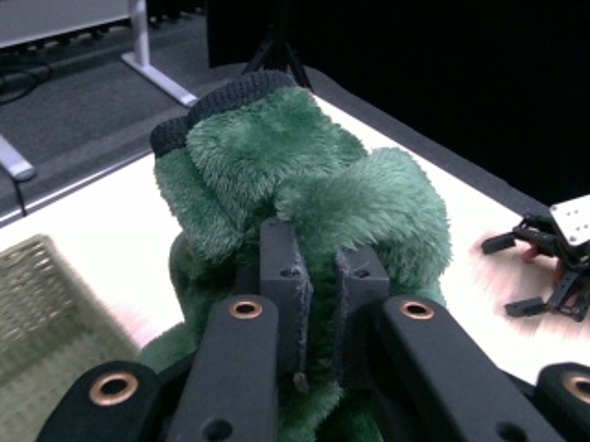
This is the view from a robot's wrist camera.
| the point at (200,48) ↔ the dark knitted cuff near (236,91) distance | 86 in |
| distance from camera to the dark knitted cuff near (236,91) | 5 in |
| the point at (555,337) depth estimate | 19 in |
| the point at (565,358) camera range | 19 in |
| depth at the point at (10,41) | 53 in |
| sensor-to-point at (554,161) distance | 38 in |
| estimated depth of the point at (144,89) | 69 in |
